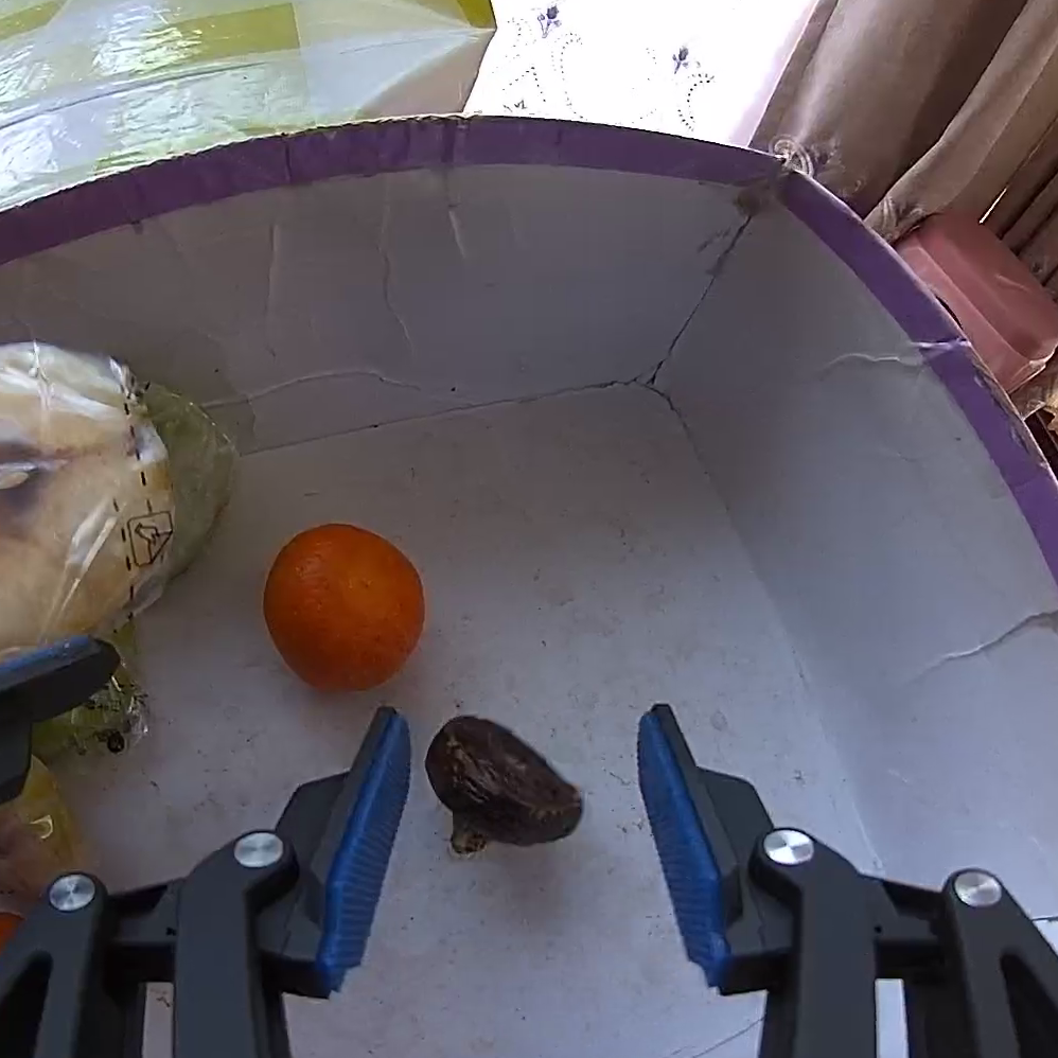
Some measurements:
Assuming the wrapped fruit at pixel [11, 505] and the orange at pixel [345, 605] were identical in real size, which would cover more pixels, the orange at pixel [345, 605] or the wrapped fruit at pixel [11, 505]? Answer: the wrapped fruit
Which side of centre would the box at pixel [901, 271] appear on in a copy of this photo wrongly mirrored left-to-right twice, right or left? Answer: right
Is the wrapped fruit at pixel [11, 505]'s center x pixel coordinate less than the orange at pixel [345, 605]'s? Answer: yes
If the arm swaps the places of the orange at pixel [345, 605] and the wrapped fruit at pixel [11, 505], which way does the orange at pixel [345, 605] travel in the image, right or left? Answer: left
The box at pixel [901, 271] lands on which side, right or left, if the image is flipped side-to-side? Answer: left
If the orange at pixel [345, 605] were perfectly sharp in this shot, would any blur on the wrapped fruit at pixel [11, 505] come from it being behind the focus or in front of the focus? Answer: in front of the focus
